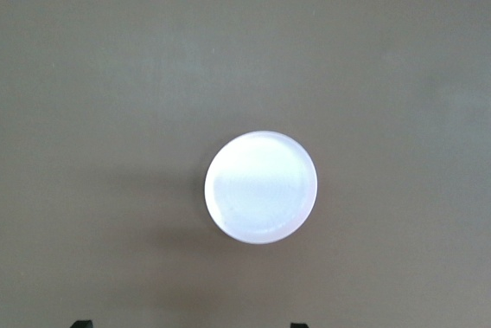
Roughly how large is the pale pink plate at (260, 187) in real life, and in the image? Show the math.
Actual size ≈ 18.8 cm
Opposite edges: (204, 187), (317, 187)
Size in pixels = 317 − 204 = 113 px
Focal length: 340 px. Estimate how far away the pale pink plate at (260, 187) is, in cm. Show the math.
Depth = focal length × actual size ÷ size in pixels = 340 × 18.8 ÷ 113 = 56.6 cm
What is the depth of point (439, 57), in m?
0.528
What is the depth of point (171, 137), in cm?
53.6
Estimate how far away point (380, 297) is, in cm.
63.1
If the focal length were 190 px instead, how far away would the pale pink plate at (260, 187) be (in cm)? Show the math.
Depth = focal length × actual size ÷ size in pixels = 190 × 18.8 ÷ 113 = 31.6 cm
